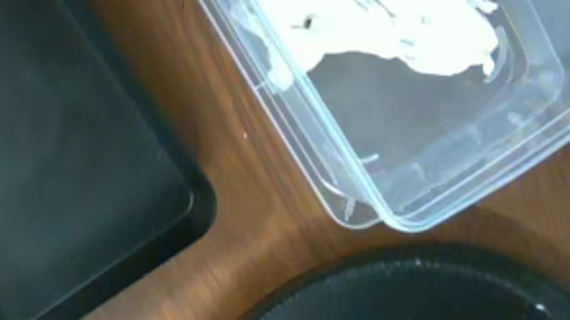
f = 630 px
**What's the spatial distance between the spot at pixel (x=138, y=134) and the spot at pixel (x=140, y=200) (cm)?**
4.3 centimeters.

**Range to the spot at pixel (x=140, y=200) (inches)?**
15.8 inches.

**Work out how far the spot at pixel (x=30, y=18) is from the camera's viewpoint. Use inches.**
14.9 inches.

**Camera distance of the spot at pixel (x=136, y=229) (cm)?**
40.1 centimeters.

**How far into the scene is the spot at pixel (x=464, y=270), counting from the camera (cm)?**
45.6 centimeters.

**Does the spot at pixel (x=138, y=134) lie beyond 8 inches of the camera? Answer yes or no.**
Yes.

